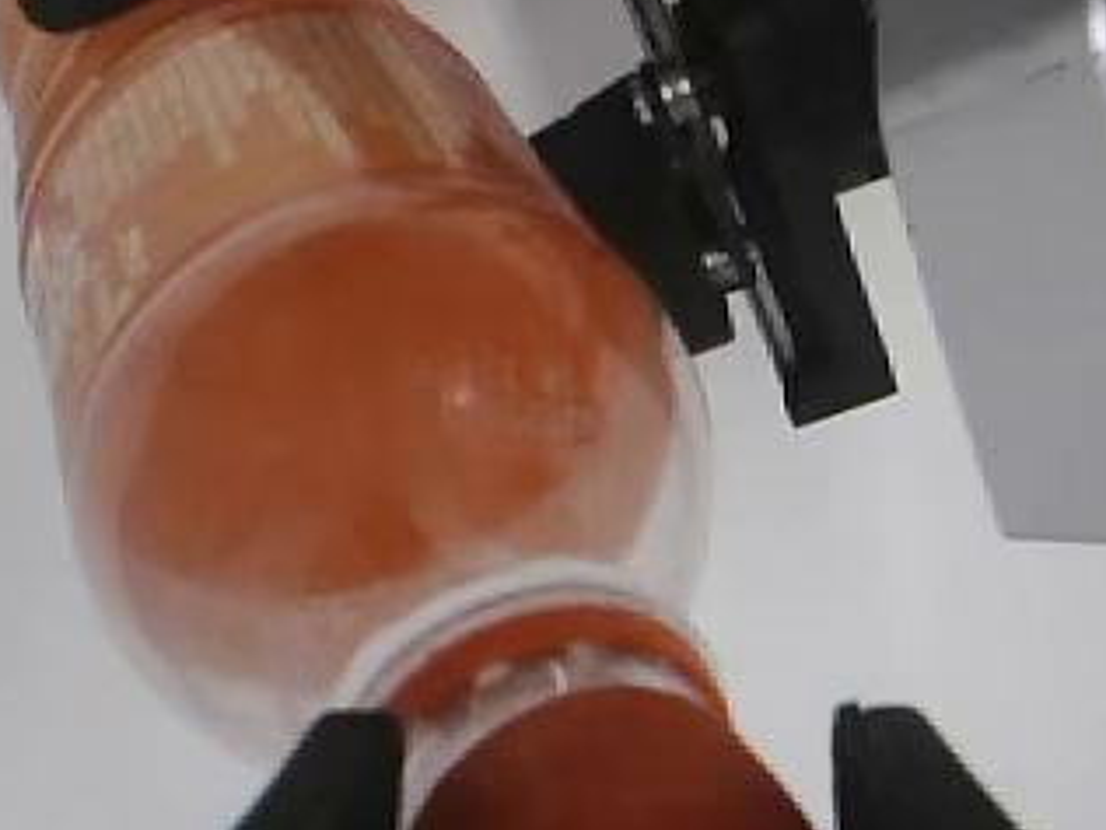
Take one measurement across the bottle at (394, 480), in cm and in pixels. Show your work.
Real span ≈ 6.1 cm
Edges: (155, 655), (650, 295)
Span in the image = √((650 - 155)² + (655 - 295)²) = 612 px
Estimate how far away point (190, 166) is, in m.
0.179
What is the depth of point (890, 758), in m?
0.109
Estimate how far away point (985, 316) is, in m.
0.183
